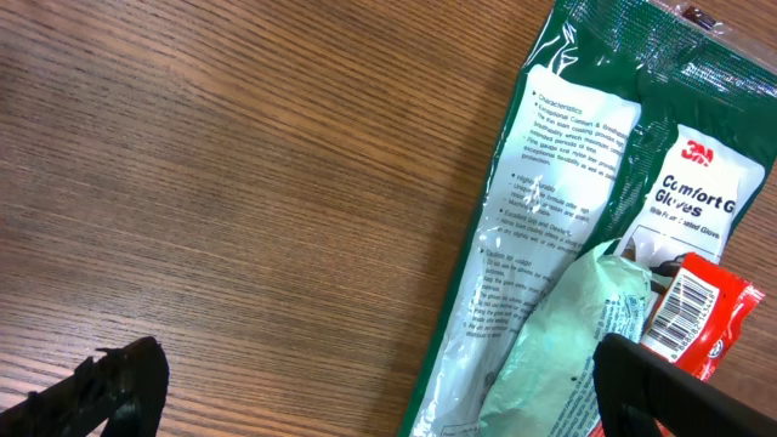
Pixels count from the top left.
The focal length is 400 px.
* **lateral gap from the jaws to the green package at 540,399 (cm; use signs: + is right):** 6.3
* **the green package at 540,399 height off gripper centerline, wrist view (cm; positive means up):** -6.5
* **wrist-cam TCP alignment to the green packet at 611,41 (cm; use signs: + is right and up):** 9.1, 6.7
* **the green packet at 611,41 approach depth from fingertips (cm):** 10.4
